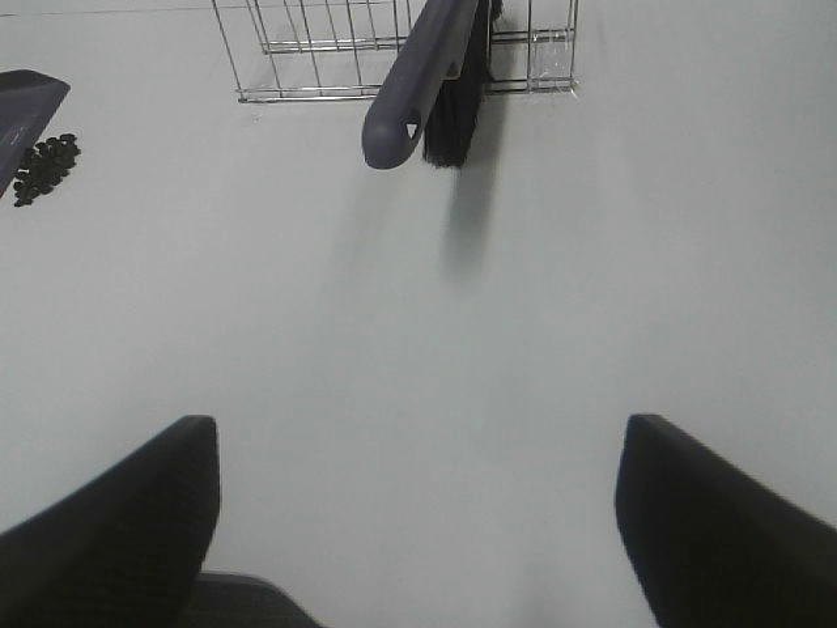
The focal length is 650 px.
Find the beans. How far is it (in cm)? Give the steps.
Location: (46, 166)
Opposite edges: (14, 196), (75, 135)
Apparent span = sqrt((75 - 14)**2 + (196 - 135)**2) = 86 px
Actual span ~ 7.7 cm
Distance = focal length * actual span / apparent span = 650 * 7.7 / 86 = 58.2 cm
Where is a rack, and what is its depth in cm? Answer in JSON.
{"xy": [301, 51], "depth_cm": 63.0}
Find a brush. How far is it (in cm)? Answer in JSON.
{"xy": [419, 80], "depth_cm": 35.4}
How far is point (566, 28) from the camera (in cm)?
61.8
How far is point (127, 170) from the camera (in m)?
0.54
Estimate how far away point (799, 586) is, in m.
0.07
